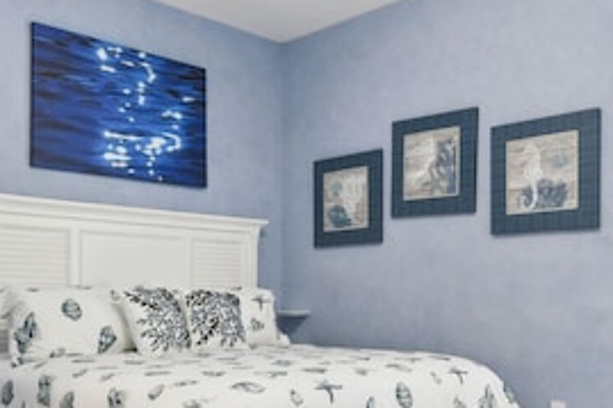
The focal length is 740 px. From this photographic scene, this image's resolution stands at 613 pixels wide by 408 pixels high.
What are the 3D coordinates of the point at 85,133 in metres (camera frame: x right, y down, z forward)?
(-1.22, -0.38, 4.11)

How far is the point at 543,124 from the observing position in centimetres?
374

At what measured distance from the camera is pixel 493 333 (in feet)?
12.5

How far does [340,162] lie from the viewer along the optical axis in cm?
471

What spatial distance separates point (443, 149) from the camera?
164 inches

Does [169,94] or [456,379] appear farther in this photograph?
[169,94]

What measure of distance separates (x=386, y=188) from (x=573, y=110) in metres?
1.18

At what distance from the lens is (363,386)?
266 cm

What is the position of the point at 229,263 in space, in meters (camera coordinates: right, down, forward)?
(-0.49, 0.38, 4.63)

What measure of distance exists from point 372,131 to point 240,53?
1.08 metres

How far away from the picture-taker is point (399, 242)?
432cm

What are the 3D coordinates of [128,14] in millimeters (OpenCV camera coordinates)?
(-1028, -1070, 4382)

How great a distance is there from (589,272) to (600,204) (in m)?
0.32

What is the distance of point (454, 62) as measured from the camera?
4.18 m

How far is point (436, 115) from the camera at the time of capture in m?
4.22

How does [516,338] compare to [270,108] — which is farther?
[270,108]

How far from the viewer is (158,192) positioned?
4.41 metres

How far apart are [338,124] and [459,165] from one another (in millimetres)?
992

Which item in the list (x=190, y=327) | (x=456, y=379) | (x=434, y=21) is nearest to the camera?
(x=456, y=379)

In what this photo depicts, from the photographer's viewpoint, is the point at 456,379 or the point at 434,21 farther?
the point at 434,21

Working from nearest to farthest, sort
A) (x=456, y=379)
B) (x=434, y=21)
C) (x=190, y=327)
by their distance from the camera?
(x=456, y=379) → (x=190, y=327) → (x=434, y=21)

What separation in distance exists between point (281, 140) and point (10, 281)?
2.17 m

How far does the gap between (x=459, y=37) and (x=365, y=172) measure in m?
0.93
